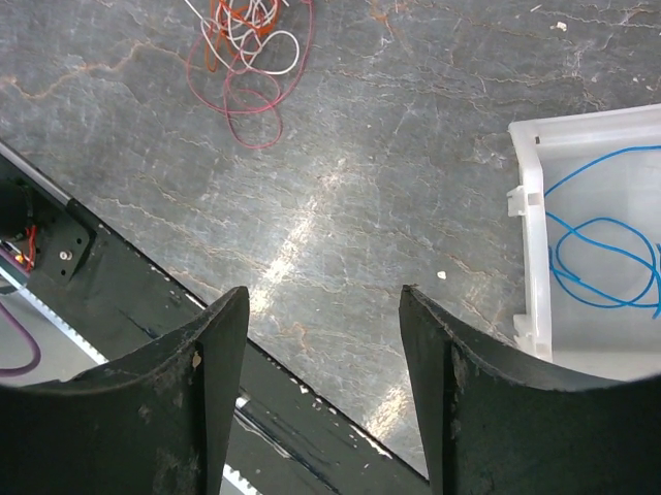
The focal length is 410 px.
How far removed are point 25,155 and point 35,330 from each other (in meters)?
0.193

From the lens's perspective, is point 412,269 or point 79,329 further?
point 79,329

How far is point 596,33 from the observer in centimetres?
28.7

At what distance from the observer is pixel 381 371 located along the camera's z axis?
34.4 cm

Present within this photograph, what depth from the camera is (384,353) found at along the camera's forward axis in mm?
342

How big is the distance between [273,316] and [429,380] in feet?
0.898

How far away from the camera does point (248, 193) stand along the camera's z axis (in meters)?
0.367

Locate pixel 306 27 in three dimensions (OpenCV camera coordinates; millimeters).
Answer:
(-19, -189, 343)

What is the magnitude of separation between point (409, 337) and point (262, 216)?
0.836ft

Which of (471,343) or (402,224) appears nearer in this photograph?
(471,343)

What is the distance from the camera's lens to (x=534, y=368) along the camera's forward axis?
7.6 centimetres

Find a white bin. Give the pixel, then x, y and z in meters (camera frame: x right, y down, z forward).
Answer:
(533, 206), at (0.119, -0.024, 0.234)

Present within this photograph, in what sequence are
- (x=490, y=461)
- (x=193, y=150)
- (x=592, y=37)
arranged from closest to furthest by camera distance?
(x=490, y=461) < (x=592, y=37) < (x=193, y=150)

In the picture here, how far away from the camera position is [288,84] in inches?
13.80

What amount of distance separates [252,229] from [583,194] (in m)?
0.267

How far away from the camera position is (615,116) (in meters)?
0.256

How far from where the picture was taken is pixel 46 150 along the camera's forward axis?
1.401 ft

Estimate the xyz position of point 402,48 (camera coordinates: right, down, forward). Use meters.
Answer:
(0.059, -0.161, 0.323)
